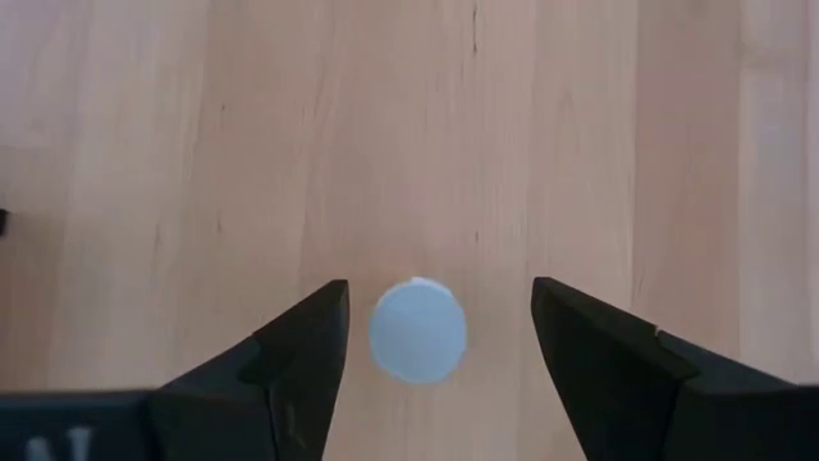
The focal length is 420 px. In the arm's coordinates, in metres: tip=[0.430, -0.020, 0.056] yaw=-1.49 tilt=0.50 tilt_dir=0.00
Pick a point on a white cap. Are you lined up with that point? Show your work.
White cap: pixel (416, 320)
Where the gripper would land: (448, 298)
Error right in the image ≈ -0.009 m
Error up in the image ≈ -0.006 m
Image right, in the arm's axes = (cos(yaw), sin(yaw)) = (cos(-1.49), sin(-1.49)) = (0.081, -0.997)
Image up, in the arm's axes = (-sin(yaw), cos(yaw)) = (0.997, 0.081)
Move = error right × image right + error up × image up = -0.009 × (0.081, -0.997) + (-0.006) × (0.997, 0.081) = (-0.007, 0.008) m
Target = tip + move = (0.430, -0.020) + (-0.007, 0.008) = (0.423, -0.012) m
Distance to move = √((-0.007)² + 0.008²) = 0.011 m
Lined up (within 0.02 m)? 0.011 < 0.02, so yes
